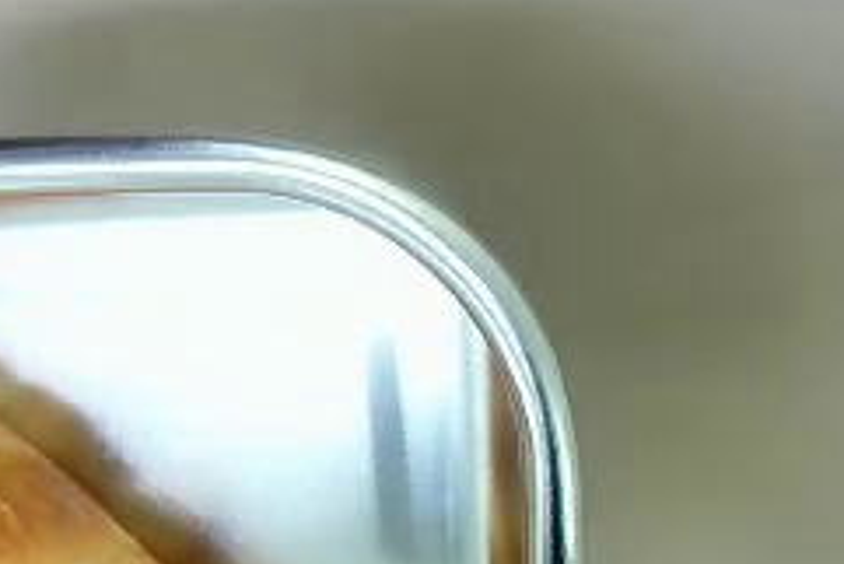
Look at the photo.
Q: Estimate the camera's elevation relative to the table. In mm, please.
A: Around 204 mm.
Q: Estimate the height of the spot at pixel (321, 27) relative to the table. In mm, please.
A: Around 0 mm.
